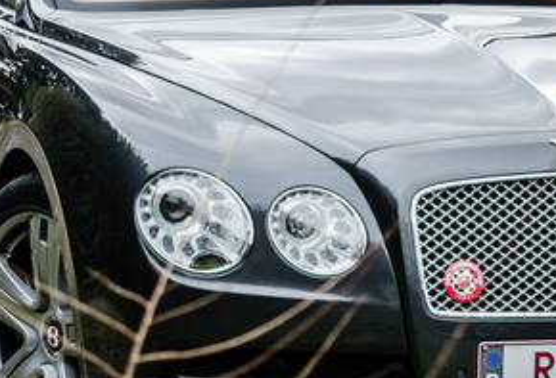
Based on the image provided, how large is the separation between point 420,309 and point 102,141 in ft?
2.60

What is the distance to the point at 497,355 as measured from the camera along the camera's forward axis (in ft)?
12.6

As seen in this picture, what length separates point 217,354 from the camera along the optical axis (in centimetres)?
385

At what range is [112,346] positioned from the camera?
13.0 ft

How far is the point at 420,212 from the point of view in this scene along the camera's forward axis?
3.88 metres

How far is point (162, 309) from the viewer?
385cm

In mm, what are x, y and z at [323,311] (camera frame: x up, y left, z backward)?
(-247, -91, -3808)

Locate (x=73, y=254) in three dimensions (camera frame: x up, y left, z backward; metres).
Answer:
(-0.14, 0.44, -4.06)

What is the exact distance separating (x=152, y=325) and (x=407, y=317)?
52cm

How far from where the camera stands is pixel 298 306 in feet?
12.4

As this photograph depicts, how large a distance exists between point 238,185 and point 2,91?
1.07 meters

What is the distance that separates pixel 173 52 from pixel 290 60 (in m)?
0.29

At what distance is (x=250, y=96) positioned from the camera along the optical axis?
13.6ft

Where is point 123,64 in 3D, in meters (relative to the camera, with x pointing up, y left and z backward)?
(0.29, 0.36, -4.40)

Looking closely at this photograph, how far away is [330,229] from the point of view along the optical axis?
12.7 feet

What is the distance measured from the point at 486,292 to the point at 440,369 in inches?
7.3

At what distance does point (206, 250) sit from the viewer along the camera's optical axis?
384 cm

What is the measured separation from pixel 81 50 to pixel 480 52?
0.96 m
